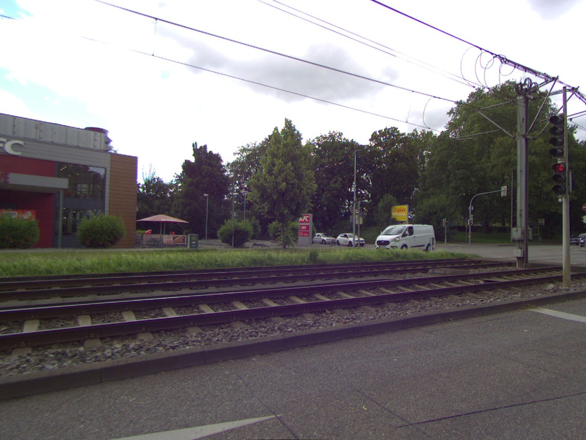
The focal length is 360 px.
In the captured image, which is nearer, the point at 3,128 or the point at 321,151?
the point at 3,128

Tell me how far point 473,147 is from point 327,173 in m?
27.9

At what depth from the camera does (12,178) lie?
2210 centimetres

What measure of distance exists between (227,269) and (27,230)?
16614 mm

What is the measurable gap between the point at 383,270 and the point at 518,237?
719 centimetres

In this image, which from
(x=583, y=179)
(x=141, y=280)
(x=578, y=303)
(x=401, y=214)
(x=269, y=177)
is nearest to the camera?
(x=578, y=303)

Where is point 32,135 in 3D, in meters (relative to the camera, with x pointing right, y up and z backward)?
(-20.74, 6.49, -28.41)

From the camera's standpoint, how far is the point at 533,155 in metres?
52.0

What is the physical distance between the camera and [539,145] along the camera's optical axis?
52917mm

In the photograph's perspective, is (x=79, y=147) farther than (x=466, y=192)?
No

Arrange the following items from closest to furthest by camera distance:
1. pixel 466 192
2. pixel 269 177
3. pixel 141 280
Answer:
pixel 141 280
pixel 269 177
pixel 466 192

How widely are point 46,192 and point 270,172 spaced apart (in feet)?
57.3

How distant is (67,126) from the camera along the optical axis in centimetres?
3006

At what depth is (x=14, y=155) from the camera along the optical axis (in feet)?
86.5

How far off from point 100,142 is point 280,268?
27134 mm

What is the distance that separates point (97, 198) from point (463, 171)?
45.2m

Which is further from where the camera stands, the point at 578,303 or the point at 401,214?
the point at 401,214

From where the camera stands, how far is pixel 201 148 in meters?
52.2

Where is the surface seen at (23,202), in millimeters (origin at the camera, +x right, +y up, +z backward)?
(-20186, 1266, -26656)

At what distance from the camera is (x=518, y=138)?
15.6 metres

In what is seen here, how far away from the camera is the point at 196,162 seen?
5185 cm

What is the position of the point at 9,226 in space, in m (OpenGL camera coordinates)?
(-16.23, -0.37, -20.39)

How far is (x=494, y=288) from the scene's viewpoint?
8.89m
